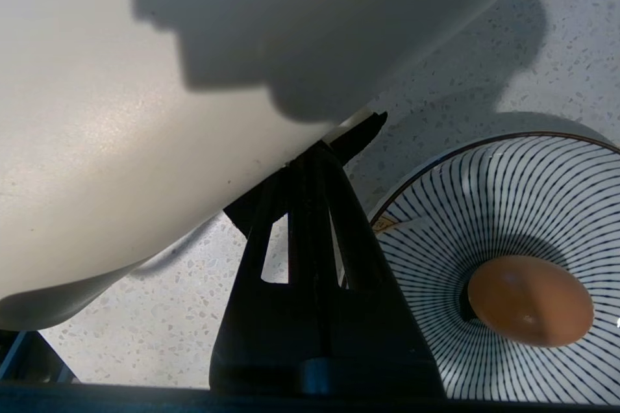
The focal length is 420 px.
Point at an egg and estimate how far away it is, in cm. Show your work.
Pixel: (530, 299)
Edges: (517, 341), (544, 260)
Apparent size = √((544 - 517)² + (341 - 260)²) = 85 px
Actual size ≈ 4.0 cm
Distance from the camera = focal length × actual size / apparent size = 420 × 4.0 / 85 = 19.8 cm
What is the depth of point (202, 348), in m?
0.243
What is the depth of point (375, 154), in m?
0.219
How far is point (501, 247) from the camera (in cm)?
22.0
